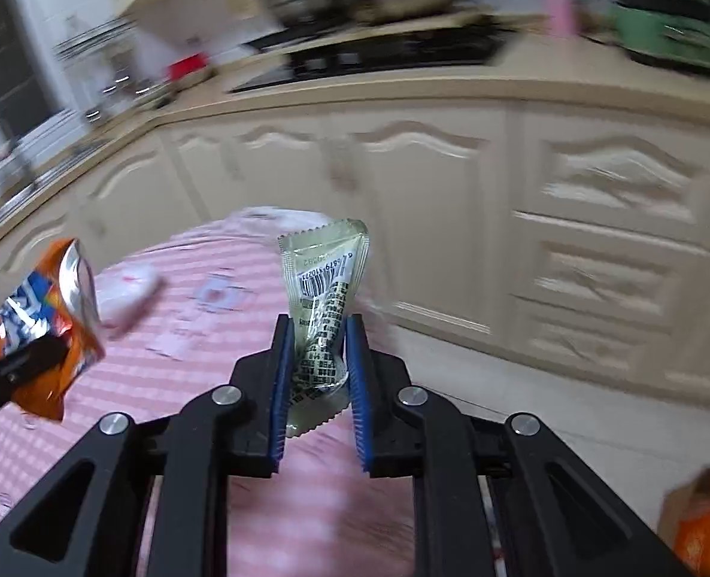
- the pale green snack wrapper seen at (327, 296)–the surface at (569, 143) distance: 55.3 cm
- the surface at (21, 99)–the surface at (79, 229) distance: 92.0 cm
- the surface at (199, 205)–the surface at (218, 86) distance: 49.5 cm
